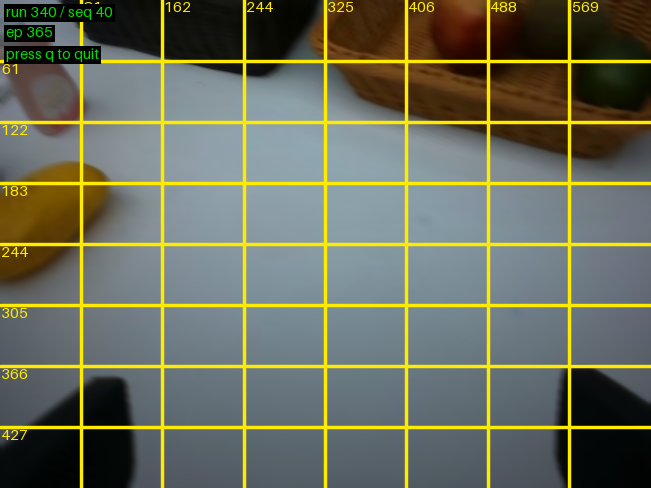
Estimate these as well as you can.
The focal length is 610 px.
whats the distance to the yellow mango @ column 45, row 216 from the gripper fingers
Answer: Roughly 0.393 m
